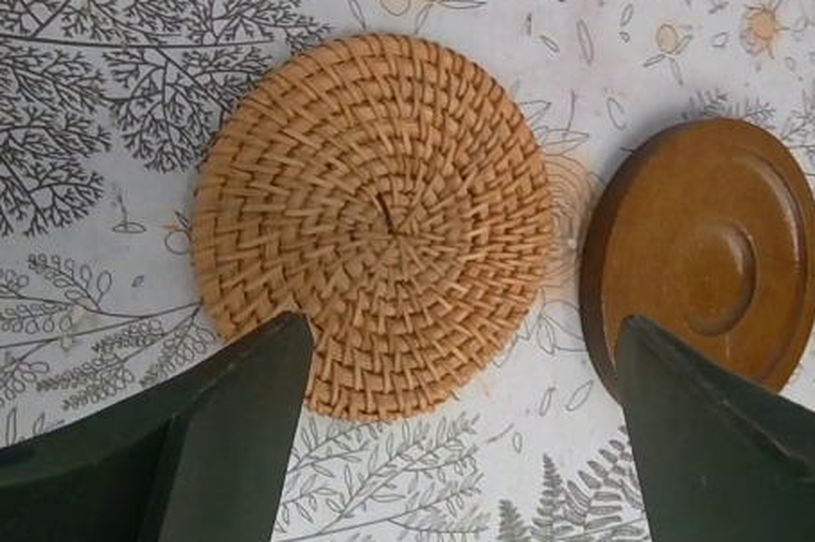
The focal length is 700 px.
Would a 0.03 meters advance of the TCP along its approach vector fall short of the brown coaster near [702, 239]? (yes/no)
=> yes
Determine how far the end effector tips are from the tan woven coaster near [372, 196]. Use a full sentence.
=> The straight-line distance between the gripper tips and the tan woven coaster near [372, 196] is 0.046 meters.
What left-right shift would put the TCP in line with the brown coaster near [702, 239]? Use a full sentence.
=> Lining my fingers up with the brown coaster near [702, 239] takes a sideways move of 0.080 meters to the right.
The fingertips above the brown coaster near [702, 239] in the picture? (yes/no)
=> No.
